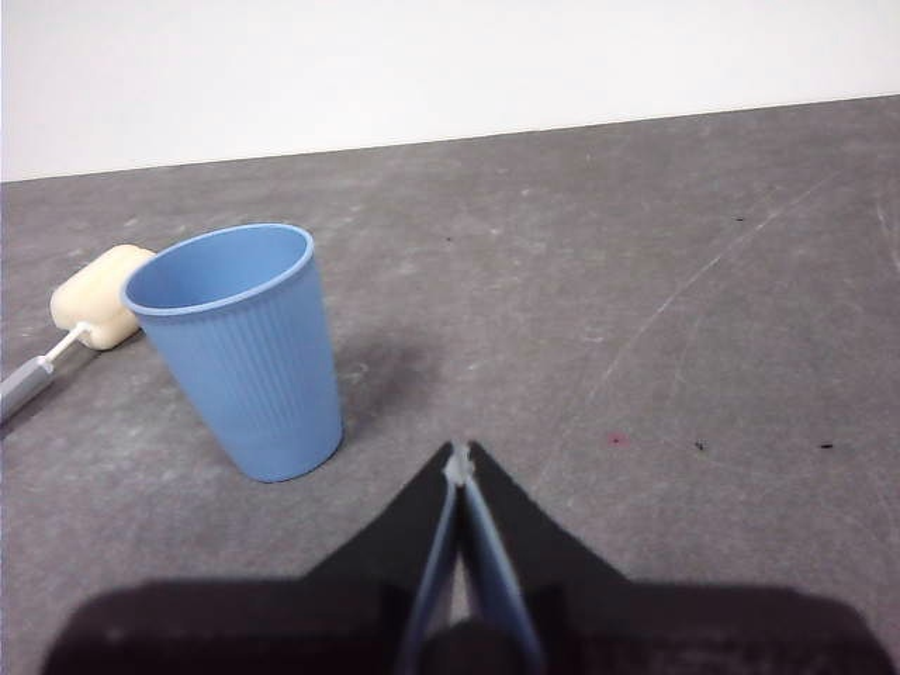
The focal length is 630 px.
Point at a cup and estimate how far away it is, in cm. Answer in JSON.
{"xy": [246, 353], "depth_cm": 26.3}
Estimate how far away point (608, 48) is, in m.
0.67
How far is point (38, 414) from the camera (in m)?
0.39
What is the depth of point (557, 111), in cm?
71.3
